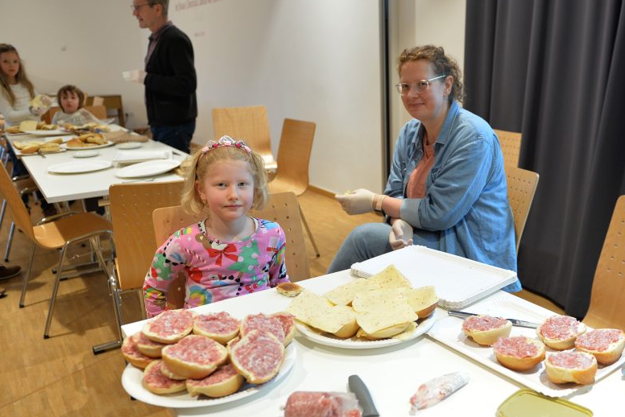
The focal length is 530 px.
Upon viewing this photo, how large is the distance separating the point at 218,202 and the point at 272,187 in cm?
212

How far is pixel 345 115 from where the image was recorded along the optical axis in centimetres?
459

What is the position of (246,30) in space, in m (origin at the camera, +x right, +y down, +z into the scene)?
(-0.73, -1.97, 5.92)

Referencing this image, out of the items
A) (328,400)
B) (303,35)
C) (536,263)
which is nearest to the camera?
(328,400)

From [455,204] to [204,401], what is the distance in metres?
1.21

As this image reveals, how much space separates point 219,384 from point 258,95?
545 centimetres

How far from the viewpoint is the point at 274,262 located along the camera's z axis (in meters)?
1.60

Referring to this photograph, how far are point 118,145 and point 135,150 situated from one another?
321 millimetres

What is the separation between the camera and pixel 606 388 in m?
0.86

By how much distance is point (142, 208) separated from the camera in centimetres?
208

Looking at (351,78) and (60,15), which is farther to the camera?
(60,15)

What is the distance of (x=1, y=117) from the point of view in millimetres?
4982

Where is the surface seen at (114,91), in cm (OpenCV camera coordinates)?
(-317, -188, 856)

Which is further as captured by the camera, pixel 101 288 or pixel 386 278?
pixel 101 288

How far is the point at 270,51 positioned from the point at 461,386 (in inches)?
202

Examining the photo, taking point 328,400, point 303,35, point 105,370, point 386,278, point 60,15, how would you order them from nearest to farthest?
point 328,400 → point 386,278 → point 105,370 → point 303,35 → point 60,15

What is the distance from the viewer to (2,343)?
2.67 metres

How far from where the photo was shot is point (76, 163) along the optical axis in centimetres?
285

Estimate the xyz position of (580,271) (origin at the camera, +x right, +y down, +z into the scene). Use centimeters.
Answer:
(130, 31, 261)

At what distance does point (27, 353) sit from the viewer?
2556mm

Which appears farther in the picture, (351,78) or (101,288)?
(351,78)

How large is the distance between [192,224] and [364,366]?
34.6 inches

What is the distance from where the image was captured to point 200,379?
0.86 m
